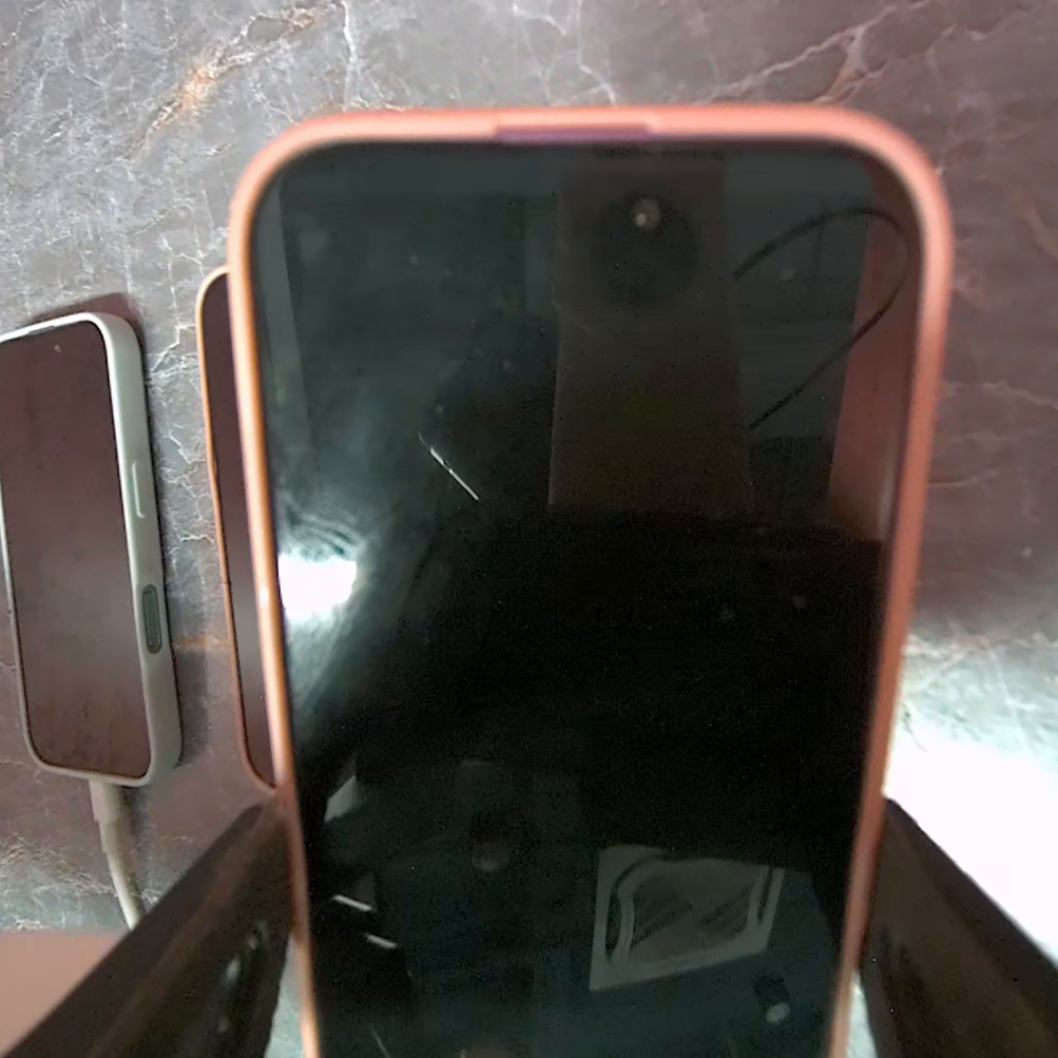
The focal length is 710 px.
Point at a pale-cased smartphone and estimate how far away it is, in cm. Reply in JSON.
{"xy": [703, 148], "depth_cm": 7.3}
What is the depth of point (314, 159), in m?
0.079
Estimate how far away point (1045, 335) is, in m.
0.139
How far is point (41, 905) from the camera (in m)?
0.284
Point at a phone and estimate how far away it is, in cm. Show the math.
Position in the image: (590, 332)
Opposite edges: (258, 598), (911, 593)
Span in the image = sqrt((911 - 258)^2 + (598 - 593)^2) = 653 px
Physical span ≈ 7.8 cm
Distance from the camera = focal length * physical span / span in the image = 710 * 7.8 / 653 = 8.5 cm
